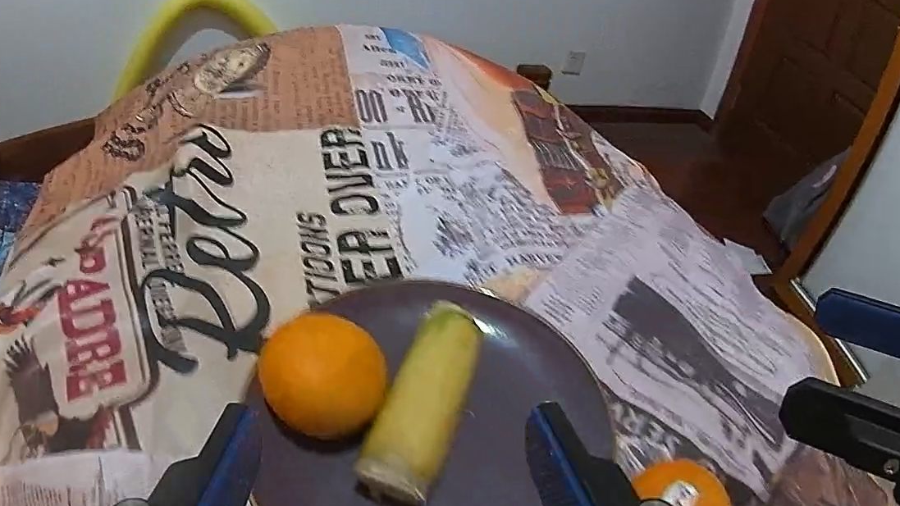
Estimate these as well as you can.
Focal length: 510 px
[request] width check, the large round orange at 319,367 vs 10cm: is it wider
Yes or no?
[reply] No
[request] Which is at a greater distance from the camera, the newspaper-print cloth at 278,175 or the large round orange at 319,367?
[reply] newspaper-print cloth
